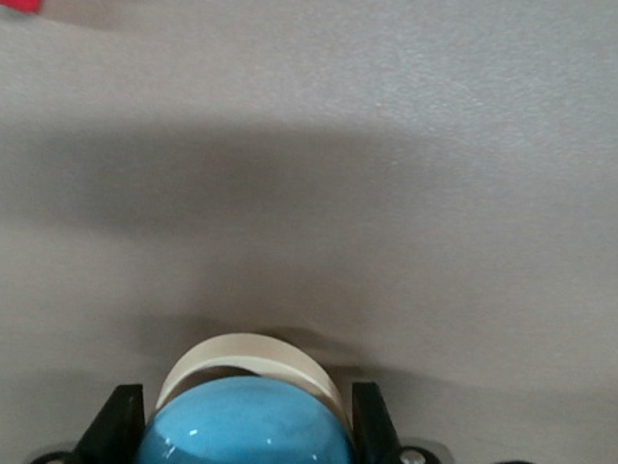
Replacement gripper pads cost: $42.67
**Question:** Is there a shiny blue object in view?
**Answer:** Yes, there is a shiny blue object at the bottom of the photo.

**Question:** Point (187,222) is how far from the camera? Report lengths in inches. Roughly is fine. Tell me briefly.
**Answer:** About 6 in.

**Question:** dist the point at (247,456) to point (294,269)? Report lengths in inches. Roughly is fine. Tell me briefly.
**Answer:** Close to 2 in.

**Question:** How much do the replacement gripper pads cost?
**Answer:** $42.67

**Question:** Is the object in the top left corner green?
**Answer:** No, the object in the top left corner is red.

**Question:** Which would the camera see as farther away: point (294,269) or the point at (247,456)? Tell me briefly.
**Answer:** It's point (294,269).

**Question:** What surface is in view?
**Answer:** A plain, greyish surface

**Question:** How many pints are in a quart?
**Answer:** 2 pints

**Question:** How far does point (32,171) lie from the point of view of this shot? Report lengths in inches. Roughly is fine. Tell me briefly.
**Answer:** About 6 in.

